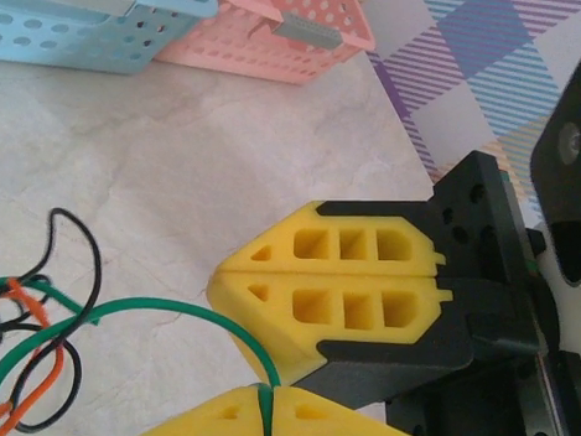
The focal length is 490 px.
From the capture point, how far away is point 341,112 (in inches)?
21.05

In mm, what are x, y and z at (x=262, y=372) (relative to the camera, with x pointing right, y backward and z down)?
(-8, -132, 42)

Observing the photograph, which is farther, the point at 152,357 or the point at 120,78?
the point at 120,78

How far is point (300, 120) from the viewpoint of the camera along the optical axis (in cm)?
46.8

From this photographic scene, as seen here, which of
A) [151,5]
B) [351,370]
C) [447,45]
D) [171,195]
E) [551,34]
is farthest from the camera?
[447,45]

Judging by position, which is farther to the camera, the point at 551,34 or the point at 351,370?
the point at 551,34

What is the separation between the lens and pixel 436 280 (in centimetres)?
13.6

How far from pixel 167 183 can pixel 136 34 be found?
9.3 centimetres

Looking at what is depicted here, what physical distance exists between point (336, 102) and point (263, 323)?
0.441 meters

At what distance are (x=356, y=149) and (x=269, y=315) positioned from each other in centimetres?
41.9

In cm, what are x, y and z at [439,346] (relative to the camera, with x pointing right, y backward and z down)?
(3.8, -12.4, 3.3)

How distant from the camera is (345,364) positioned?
0.399 feet

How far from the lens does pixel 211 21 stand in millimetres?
323

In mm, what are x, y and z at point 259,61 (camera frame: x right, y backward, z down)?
(-26, -407, -130)

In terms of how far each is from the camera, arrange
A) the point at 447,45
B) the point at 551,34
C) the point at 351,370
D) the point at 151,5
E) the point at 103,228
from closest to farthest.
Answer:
the point at 351,370 < the point at 151,5 < the point at 103,228 < the point at 551,34 < the point at 447,45

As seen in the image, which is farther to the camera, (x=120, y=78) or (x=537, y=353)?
(x=120, y=78)

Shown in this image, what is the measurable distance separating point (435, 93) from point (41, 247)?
0.587m

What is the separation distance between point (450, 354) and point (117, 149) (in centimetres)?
24.5

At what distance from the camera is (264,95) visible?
0.442m

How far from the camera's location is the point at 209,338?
29.5 cm

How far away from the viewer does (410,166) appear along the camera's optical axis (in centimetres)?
61.1

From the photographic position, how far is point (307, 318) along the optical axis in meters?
0.137
